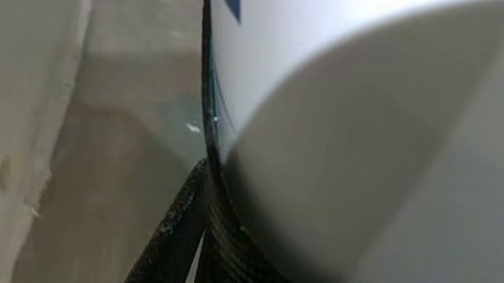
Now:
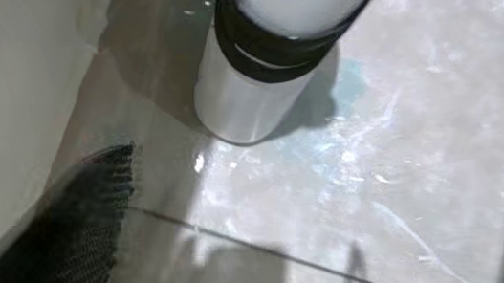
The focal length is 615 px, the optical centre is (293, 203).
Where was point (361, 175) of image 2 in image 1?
out of view
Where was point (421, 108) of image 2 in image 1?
hidden
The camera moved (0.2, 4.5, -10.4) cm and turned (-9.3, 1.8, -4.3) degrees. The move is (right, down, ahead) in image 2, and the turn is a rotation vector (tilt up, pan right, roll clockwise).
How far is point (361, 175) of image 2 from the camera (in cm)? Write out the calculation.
Same point in image 1: out of view, so can't triangulate
Depth by eye ≈ 42.3 cm
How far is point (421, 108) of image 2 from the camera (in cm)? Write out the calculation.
Same point in image 1: hidden, so can't triangulate
Depth by eye ≈ 44.0 cm
